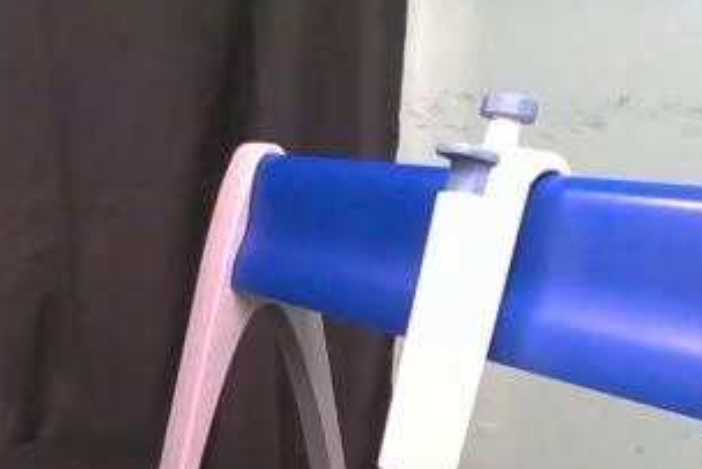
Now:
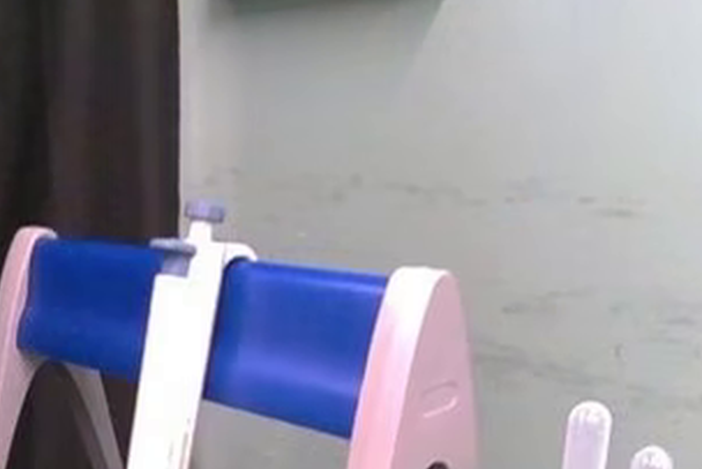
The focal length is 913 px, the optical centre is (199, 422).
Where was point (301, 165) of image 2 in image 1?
[553, 85]
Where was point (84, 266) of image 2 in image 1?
[319, 189]
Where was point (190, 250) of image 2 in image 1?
[490, 158]
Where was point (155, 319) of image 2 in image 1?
[435, 250]
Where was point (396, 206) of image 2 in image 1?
[676, 133]
